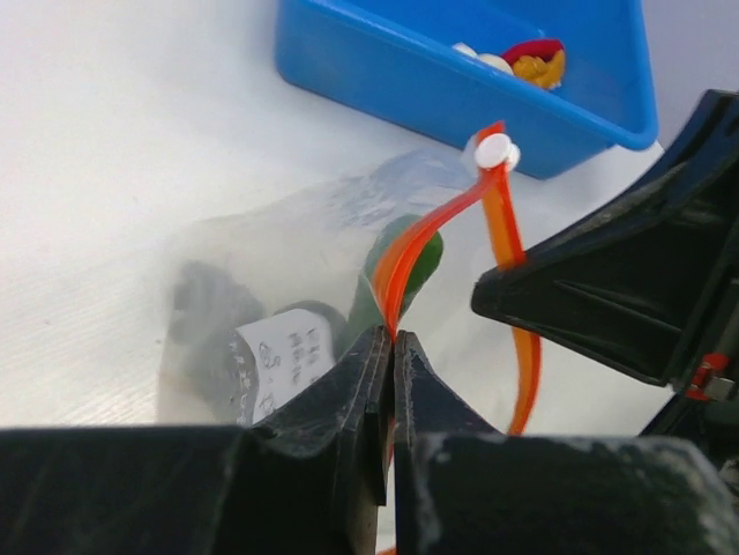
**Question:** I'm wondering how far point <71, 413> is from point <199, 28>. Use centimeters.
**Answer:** Close to 35.1 cm.

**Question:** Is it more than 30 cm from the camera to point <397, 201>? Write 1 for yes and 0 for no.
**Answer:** 1

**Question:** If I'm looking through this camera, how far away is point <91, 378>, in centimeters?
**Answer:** That's 34.6 cm.

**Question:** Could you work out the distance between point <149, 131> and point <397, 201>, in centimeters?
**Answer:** My estimate is 21.9 cm.

